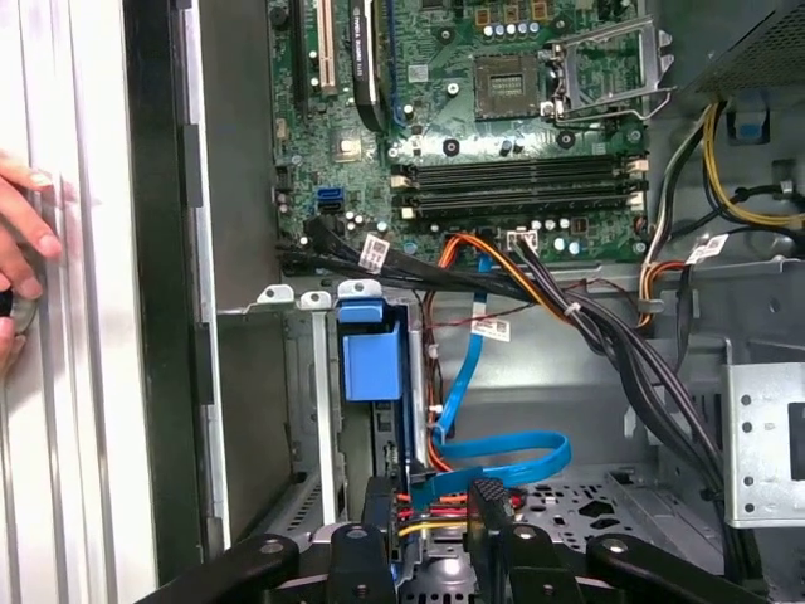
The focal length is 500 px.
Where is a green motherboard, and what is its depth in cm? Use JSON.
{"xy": [468, 154], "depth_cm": 33.3}
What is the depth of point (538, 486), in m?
0.338
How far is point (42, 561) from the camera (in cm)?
38.6
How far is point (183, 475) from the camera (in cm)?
18.9
